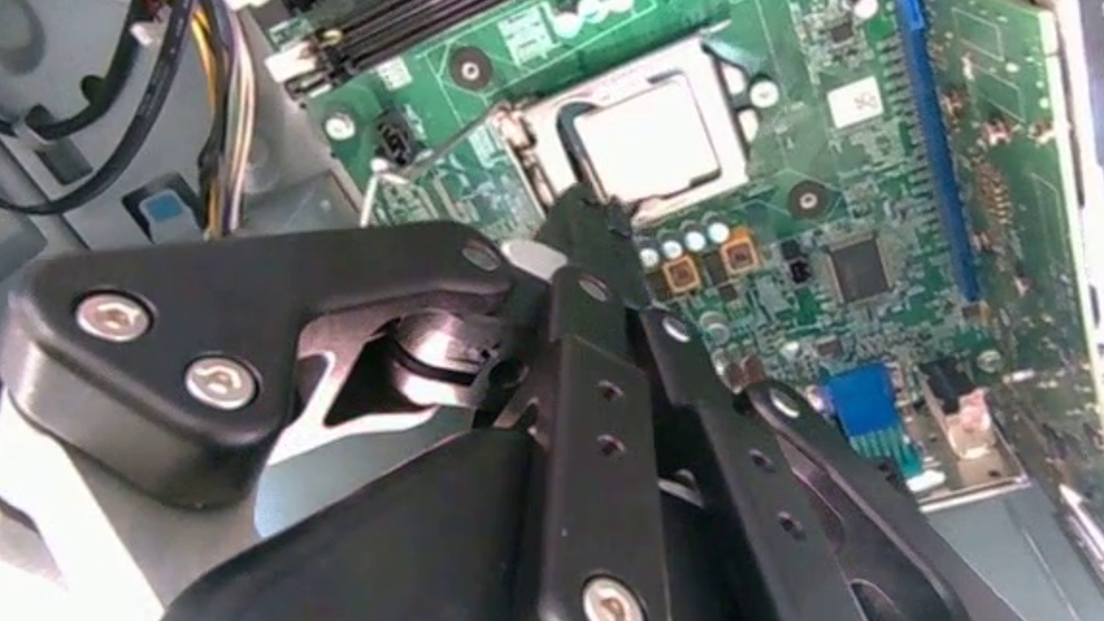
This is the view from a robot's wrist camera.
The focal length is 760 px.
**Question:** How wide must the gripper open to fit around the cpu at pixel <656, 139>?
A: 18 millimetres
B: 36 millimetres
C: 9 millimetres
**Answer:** B

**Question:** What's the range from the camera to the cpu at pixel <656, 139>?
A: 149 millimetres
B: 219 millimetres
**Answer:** B

